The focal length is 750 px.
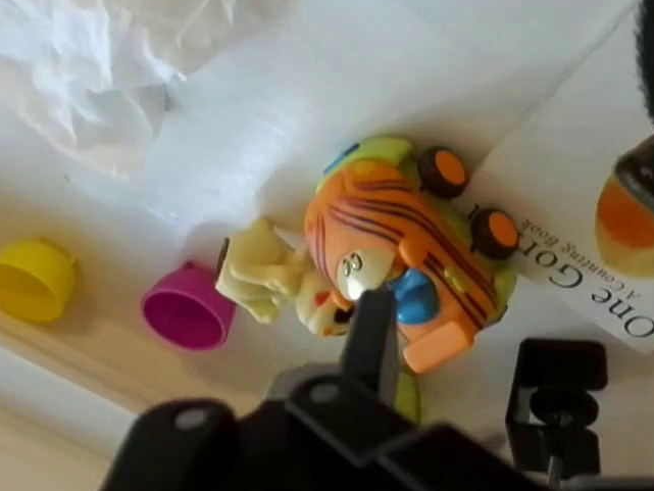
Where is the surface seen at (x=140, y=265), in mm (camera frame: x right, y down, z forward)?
(-125, 13, 547)

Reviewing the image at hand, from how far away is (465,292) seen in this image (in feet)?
1.237

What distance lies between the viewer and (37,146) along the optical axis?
497 mm

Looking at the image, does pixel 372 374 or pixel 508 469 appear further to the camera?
pixel 372 374

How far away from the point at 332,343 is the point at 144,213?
152 millimetres

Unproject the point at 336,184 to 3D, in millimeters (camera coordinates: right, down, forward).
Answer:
(5, -31, 385)

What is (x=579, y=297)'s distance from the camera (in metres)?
0.417

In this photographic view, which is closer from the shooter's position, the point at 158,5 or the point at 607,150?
the point at 607,150

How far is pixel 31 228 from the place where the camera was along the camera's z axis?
55.7 cm

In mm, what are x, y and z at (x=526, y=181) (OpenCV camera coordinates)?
(103, -33, 377)

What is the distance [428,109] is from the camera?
379 mm

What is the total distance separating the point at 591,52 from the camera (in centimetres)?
31.9

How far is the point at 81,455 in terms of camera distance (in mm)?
587

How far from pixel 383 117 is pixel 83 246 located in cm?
26.0

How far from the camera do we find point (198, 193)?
47.9 cm

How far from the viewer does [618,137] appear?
0.340 metres

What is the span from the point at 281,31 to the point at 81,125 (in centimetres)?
14.0

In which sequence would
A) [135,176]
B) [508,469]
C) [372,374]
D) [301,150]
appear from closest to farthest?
1. [508,469]
2. [372,374]
3. [301,150]
4. [135,176]

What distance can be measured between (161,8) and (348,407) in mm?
307

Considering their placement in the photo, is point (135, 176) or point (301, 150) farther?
point (135, 176)

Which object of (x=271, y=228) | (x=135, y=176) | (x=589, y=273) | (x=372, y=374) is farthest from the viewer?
(x=135, y=176)

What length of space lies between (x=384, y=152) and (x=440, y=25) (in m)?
0.073

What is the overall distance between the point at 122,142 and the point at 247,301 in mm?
116
